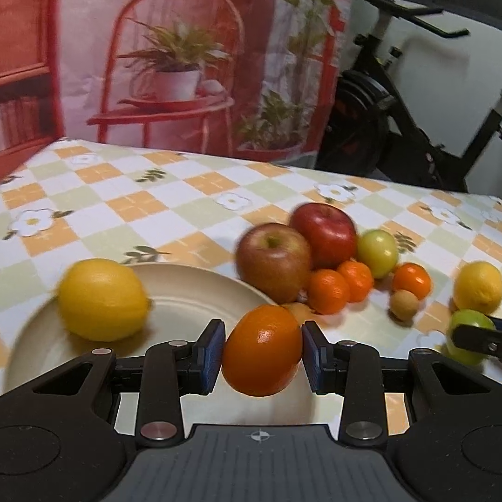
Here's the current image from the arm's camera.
open gripper how much for the brownish apple at pixel (274, 255)?
[1] 24.9 centimetres [2] 12.6 centimetres [3] 6.4 centimetres [4] 49.0 centimetres
Answer: 3
In the actual world, the lemon at pixel (103, 301) is how far from the beige plate at pixel (188, 295)?
[1] 4.5 centimetres [2] 1.4 centimetres [3] 2.5 centimetres [4] 8.2 centimetres
Answer: 4
Which is nearer in depth, the beige plate at pixel (188, 295) or the exercise bike at pixel (359, 142)?
[1] the beige plate [2] the exercise bike
Answer: 1
Which is the more faraway one, the brownish apple at pixel (274, 255) or the lemon at pixel (103, 301)?
[1] the lemon [2] the brownish apple
Answer: 2
